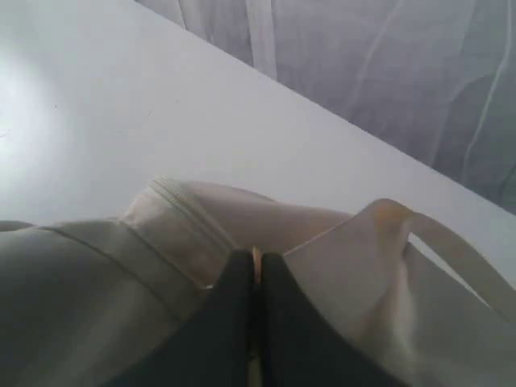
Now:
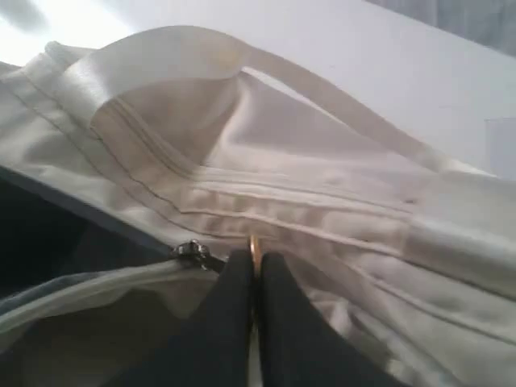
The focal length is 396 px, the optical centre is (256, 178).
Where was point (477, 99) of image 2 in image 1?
out of view
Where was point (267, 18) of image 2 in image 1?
[293, 129]
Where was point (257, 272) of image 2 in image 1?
on the gripper
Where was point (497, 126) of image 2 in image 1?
out of view
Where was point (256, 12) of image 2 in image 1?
[279, 119]
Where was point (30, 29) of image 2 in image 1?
out of view
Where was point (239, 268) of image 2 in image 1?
on the gripper
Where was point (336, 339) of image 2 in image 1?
on the gripper
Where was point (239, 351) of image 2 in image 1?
on the gripper
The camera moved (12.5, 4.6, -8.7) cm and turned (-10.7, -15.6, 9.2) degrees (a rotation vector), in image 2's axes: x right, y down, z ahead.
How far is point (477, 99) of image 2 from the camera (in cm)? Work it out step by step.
Match in image 1: out of view, so can't triangulate
Estimated depth ~ 32.9 cm
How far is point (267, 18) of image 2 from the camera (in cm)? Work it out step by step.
Match in image 1: (293, 129)
Lens distortion: small
With the camera's turn undone = (293, 129) rotated by (10.7, 15.6, -9.2) degrees = (396, 30)
Parallax in x = 396 - 267 = 129 px
Pixels from centre = 396 - 256 = 140 px
Depth = (focal length * move right - pixels from centre * move ahead) / parallax = (396 * 12.5 - 140 * (-8.7)) / 129 = (4950 - (-1218)) / 129 = 6168 / 129 = 47.8 cm
